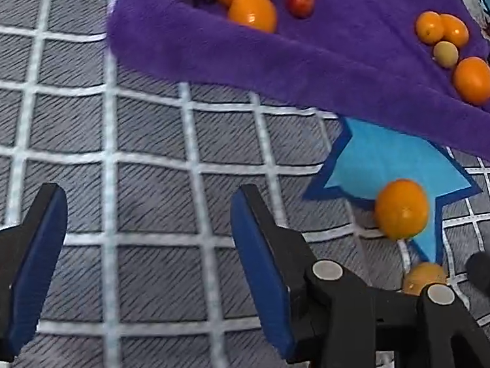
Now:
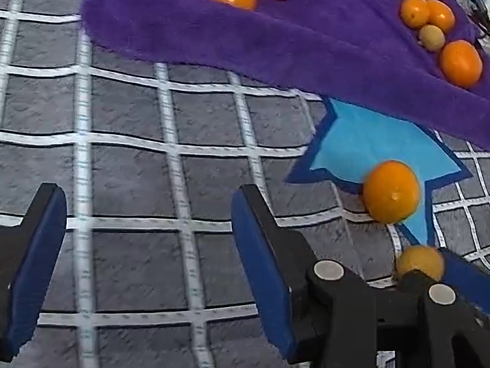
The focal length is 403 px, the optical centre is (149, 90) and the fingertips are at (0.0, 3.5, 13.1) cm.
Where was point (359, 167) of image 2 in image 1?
[372, 184]
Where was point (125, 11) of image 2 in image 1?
[148, 33]
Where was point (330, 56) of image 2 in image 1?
[346, 76]
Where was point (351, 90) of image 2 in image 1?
[366, 109]
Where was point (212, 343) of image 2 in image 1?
[228, 352]
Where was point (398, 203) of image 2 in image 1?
[408, 219]
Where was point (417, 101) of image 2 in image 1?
[430, 119]
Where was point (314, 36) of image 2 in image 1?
[330, 57]
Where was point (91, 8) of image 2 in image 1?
[115, 29]
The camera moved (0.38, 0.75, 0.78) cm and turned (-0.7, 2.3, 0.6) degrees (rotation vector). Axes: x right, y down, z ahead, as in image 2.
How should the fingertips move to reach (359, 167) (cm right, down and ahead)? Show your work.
Match in image 1: (372, 184)
Lens distortion: too large to triangulate
Estimated depth ≈ 20.7 cm
Right of the camera ≈ 12.1 cm
Down from the camera ≈ 4.4 cm
Offset = (right, down, depth) - fingertips = (12.1, 4.4, 20.7) - (0.0, 3.5, 13.1) = (12.1, 0.9, 7.6) cm
Between the fingers? no
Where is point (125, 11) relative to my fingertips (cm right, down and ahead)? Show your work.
Match in image 1: (148, 33)
Lens distortion: small
Corrected for the turn = (148, 33) rotated by (0.7, -2.3, -0.6) degrees = (131, 28)
Parallax in y = 28 - 11 = 17 px
Pixels from centre = 28 - 90 = -62 px
Depth = (focal length · move down - pixels from centre · move ahead) / parallax = (403 · 0.75 - (-62) · 0.78) / 17 = (302.25 - (-48.36)) / 17 = 350.61 / 17 = 20.6 cm
Right of the camera = (x - centre x) · depth / focal length = (125 - 149) · 20.6 / 403 = -1.2 cm
Down from the camera = (y - centre y) · depth / focal length = (11 - 90) · 20.6 / 403 = -4.0 cm
Offset = (right, down, depth) - fingertips = (-1.2, -4.0, 20.6) - (0.0, 3.5, 13.1) = (-1.2, -7.5, 7.5) cm
Between the fingers? no
